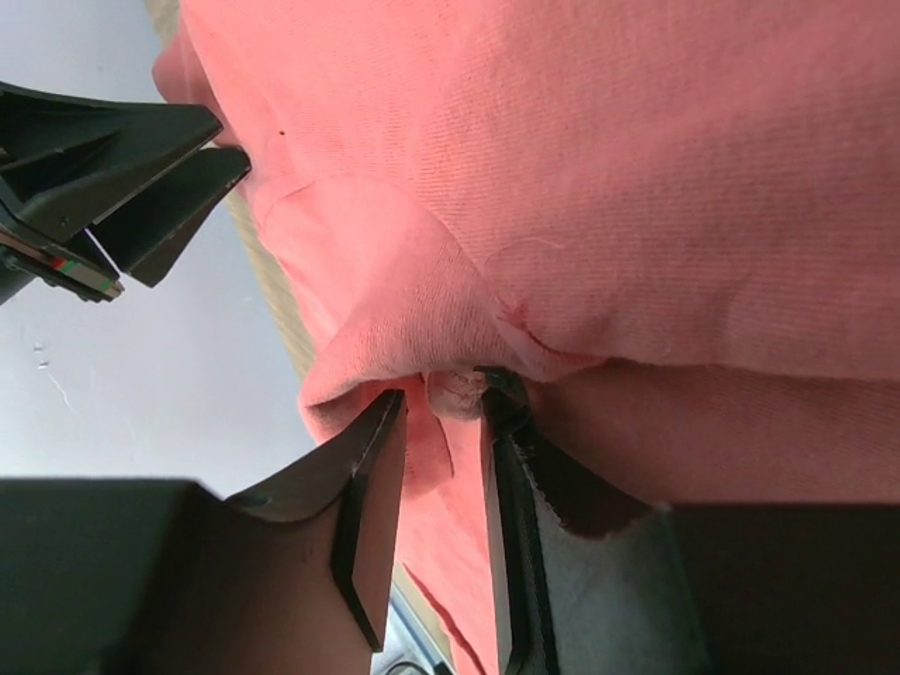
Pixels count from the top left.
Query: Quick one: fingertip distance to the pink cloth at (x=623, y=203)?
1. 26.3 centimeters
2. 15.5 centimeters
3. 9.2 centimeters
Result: 3
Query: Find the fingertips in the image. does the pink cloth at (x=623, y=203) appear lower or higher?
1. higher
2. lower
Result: 1
